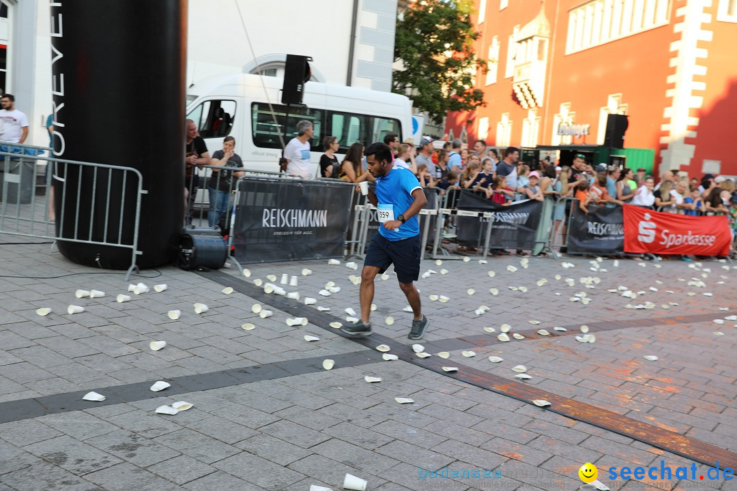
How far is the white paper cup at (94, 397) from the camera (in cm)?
396.9
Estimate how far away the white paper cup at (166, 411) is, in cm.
388.7
